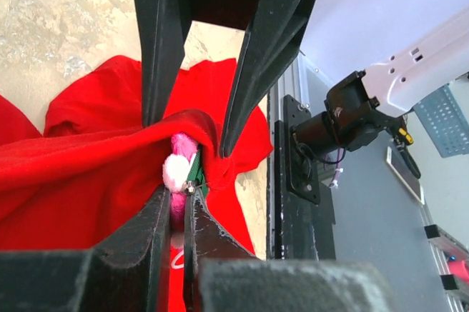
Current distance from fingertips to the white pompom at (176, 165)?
1.8 centimeters
